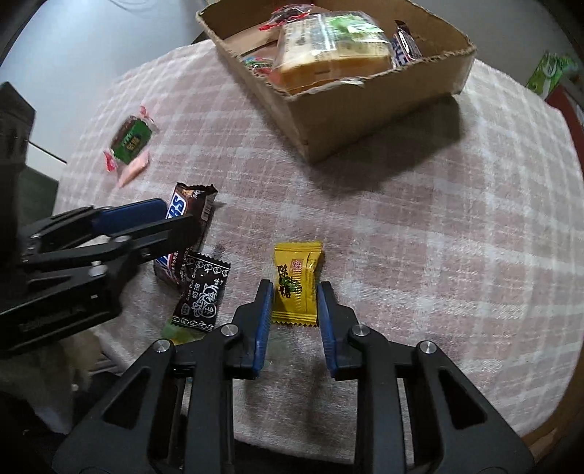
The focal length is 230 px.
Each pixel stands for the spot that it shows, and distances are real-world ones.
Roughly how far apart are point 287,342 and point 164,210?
0.125 m

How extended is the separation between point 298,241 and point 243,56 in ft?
0.684

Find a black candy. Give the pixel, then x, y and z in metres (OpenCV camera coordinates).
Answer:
(201, 292), at (-0.059, 0.039, 0.132)

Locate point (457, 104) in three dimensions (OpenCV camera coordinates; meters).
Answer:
(0.146, -0.112, 0.136)

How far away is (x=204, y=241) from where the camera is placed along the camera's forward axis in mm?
148

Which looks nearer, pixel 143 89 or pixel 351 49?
pixel 351 49

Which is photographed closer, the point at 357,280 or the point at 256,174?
the point at 357,280

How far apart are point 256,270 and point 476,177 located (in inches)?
6.75

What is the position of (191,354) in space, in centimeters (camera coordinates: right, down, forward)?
(-3.6, 4.3, 6.4)

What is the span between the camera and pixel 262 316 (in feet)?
0.287

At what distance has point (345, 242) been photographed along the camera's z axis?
13.1 cm

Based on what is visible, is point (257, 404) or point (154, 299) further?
point (154, 299)

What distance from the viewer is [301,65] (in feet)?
0.399

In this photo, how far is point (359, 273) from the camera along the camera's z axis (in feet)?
0.410

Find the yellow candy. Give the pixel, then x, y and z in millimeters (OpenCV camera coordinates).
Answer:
[296, 288], at (2, 31, 118)

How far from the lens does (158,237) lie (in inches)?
3.88

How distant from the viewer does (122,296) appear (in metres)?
0.153

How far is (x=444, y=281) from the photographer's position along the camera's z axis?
0.369 feet

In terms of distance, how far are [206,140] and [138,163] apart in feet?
0.273
